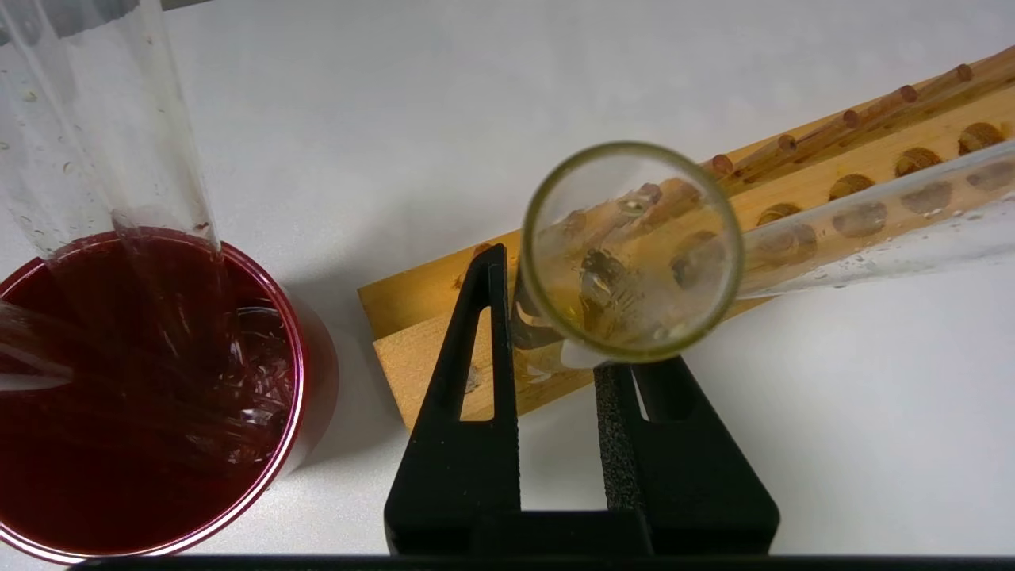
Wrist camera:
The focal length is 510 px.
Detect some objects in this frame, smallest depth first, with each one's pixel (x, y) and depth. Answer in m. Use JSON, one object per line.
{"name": "red cup", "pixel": [51, 509], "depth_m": 0.125}
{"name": "wooden test tube rack", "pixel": [908, 129], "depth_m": 0.174}

